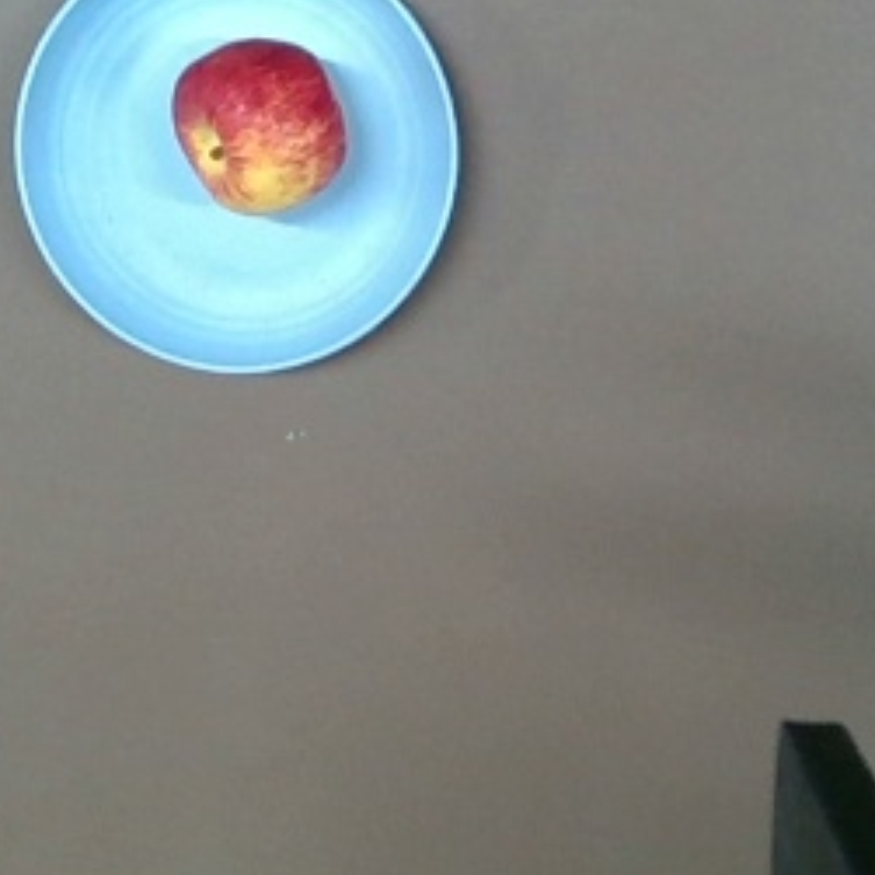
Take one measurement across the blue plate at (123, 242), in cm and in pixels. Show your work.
Real size ≈ 20.0 cm
Opposite edges: (15, 149), (458, 149)
Size in pixels = 458 − 15 = 443 px
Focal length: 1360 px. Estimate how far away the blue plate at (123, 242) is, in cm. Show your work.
Distance = focal length × real size / size in pixels = 1360 × 20.0 / 443 = 61.4 cm
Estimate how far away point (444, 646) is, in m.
0.658
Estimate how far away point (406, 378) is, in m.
0.641
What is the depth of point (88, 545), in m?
0.656
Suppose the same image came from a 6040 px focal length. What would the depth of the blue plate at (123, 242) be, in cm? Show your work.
Distance = focal length × real size / size in pixels = 6040 × 20.0 / 443 = 272.7 cm
